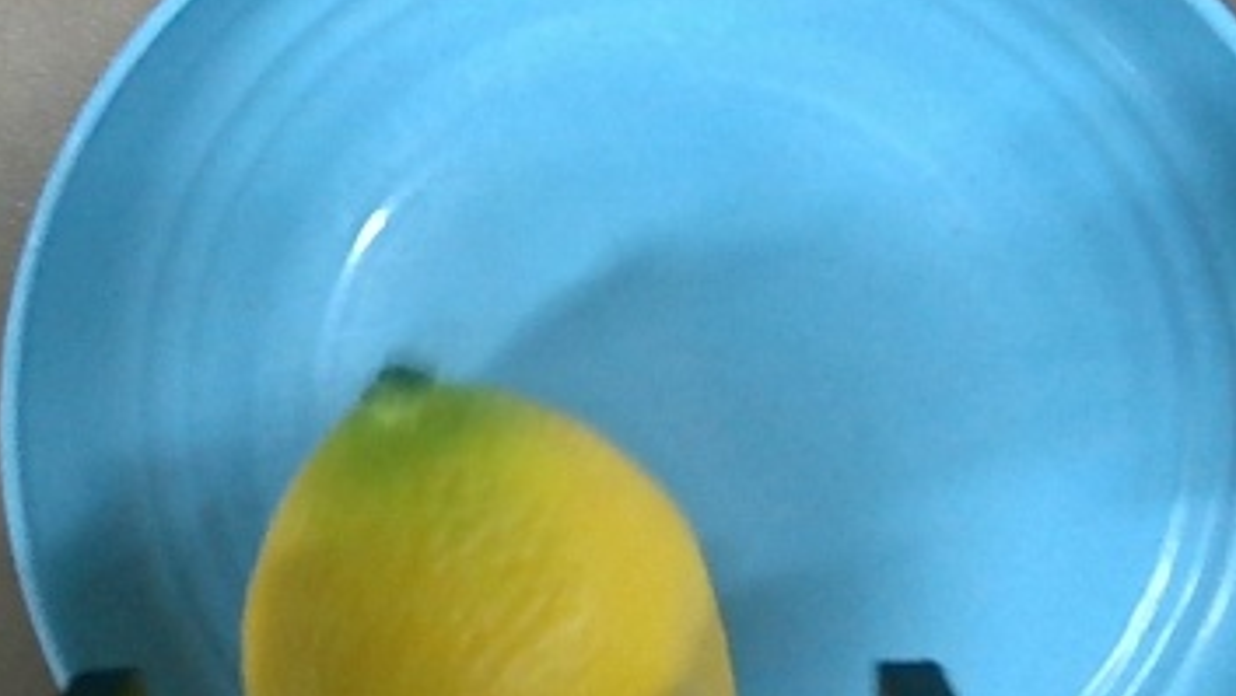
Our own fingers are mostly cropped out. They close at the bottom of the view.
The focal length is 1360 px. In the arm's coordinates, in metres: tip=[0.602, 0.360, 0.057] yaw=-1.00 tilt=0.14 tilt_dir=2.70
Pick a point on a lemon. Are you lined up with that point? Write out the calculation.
Lemon: at (491, 687)
Going straight down, the gripper lands at: (514, 693)
Error right in the picture: about -0.003 m
Error up in the picture: about 0.002 m
Picture right, in the arm's axes = (cos(yaw), sin(yaw)) = (cos(-1.00), sin(-1.00)) = (0.540, -0.841)
Picture up, in the arm's axes = (-sin(yaw), cos(yaw)) = (0.841, 0.540)
Move = error right * picture right + error up * picture up = -0.003 * (0.540, -0.841) + 0.002 * (0.841, 0.540) = (0.000, 0.004) m
Goal = tip + move = (0.602, 0.360) + (0.000, 0.004) = (0.602, 0.364) m
Distance to move = sqrt(0.000^2 + 0.004^2) = 0.004 m
Lined up (within 0.02 m)? 0.004 < 0.02, so yes
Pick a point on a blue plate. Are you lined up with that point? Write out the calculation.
Blue plate: at (754, 124)
Going straight down, the gripper lands at: (514, 693)
Error right in the picture: about 0.028 m
Error up in the picture: about 0.063 m
Picture right, in the arm's axes = (cos(yaw), sin(yaw)) = (cos(-1.00), sin(-1.00)) = (0.540, -0.841)
Picture up, in the arm's axes = (-sin(yaw), cos(yaw)) = (0.841, 0.540)
Move = error right * picture right + error up * picture up = 0.028 * (0.540, -0.841) + 0.063 * (0.841, 0.540) = (0.068, 0.010) m
Goal = tip + move = (0.602, 0.360) + (0.068, 0.010) = (0.670, 0.370) m
Distance to move = sqrt(0.068^2 + 0.010^2) = 0.069 m
Lined up (within 0.02 m)? 0.069 >= 0.02, so no
